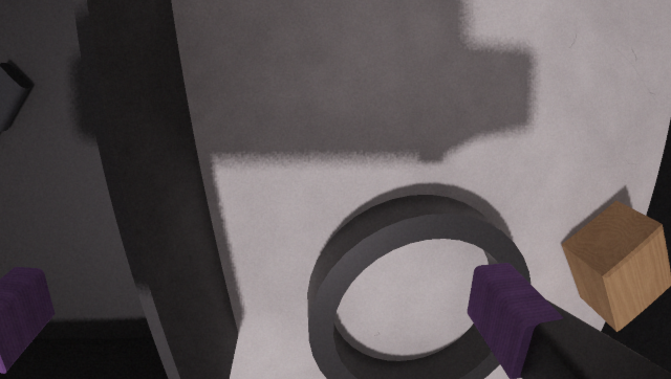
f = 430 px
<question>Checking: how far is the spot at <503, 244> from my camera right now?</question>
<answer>6.3 inches.</answer>
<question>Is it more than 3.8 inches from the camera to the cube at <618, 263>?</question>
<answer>Yep.</answer>
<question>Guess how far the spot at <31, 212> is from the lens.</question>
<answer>6.4 inches.</answer>
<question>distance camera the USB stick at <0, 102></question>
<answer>5.5 inches.</answer>
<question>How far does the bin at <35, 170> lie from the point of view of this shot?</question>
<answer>6.2 inches.</answer>
